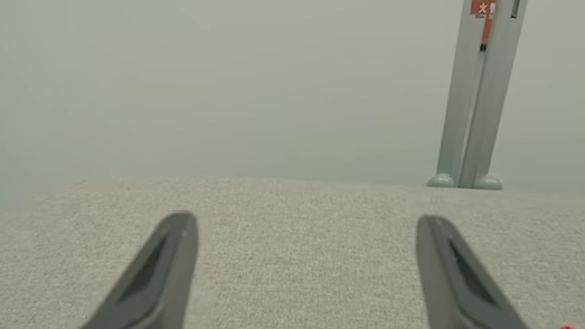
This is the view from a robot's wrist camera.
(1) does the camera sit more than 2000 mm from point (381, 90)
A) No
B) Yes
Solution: A)
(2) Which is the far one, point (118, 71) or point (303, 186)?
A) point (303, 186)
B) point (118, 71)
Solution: B)
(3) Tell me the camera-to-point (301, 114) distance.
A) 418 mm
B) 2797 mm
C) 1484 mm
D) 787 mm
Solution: D)
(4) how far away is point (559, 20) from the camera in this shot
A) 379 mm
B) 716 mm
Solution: B)
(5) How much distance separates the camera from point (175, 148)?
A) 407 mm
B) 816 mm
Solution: B)
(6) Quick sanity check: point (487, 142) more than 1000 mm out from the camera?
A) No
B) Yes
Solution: A)
